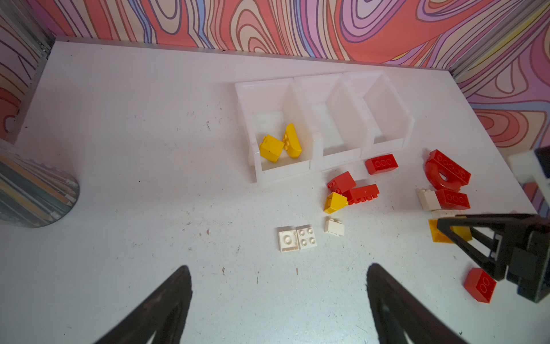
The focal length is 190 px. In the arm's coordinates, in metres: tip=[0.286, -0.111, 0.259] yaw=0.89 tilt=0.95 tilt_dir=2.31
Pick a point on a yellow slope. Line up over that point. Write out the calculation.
Yellow slope: at (335, 202)
Where the gripper would land: (243, 275)
Gap right in the image ≈ 0.162 m
Gap up in the image ≈ 0.112 m
Image right, in the arm's axes = (cos(yaw), sin(yaw)) = (cos(0.89), sin(0.89)) = (0.629, 0.777)
Image up, in the arm's axes = (-sin(yaw), cos(yaw)) = (-0.777, 0.629)
Move = gap right · image right + gap up · image up = 0.162 · (0.629, 0.777) + 0.112 · (-0.777, 0.629) = (0.015, 0.196) m
New position = tip + move = (0.286, -0.111) + (0.015, 0.196) = (0.301, 0.085) m
Length of the move = √(0.015² + 0.196²) = 0.197 m
Lined up before moving (within 0.02 m)? 0.197 ≥ 0.02, so no
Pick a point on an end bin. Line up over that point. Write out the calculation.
End bin: at (283, 173)
Where the gripper would land: (243, 275)
Gap right in the image ≈ 0.059 m
Gap up in the image ≈ 0.156 m
Image right, in the arm's axes = (cos(yaw), sin(yaw)) = (cos(0.89), sin(0.89)) = (0.629, 0.777)
Image up, in the arm's axes = (-sin(yaw), cos(yaw)) = (-0.777, 0.629)
Move = gap right · image right + gap up · image up = 0.059 · (0.629, 0.777) + 0.156 · (-0.777, 0.629) = (-0.084, 0.144) m
New position = tip + move = (0.286, -0.111) + (-0.084, 0.144) = (0.202, 0.033) m
Length of the move = √((-0.084)² + 0.144²) = 0.167 m
Lined up before moving (within 0.02 m)? 0.167 ≥ 0.02, so no
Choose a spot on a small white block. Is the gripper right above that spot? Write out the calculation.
Small white block: at (334, 226)
Where the gripper would land: (243, 275)
Gap right in the image ≈ 0.163 m
Gap up in the image ≈ 0.074 m
Image right, in the arm's axes = (cos(yaw), sin(yaw)) = (cos(0.89), sin(0.89)) = (0.629, 0.777)
Image up, in the arm's axes = (-sin(yaw), cos(yaw)) = (-0.777, 0.629)
Move = gap right · image right + gap up · image up = 0.163 · (0.629, 0.777) + 0.074 · (-0.777, 0.629) = (0.045, 0.173) m
New position = tip + move = (0.286, -0.111) + (0.045, 0.173) = (0.331, 0.062) m
Length of the move = √(0.045² + 0.173²) = 0.179 m
Lined up (within 0.02 m)? 0.179 ≥ 0.02, so no
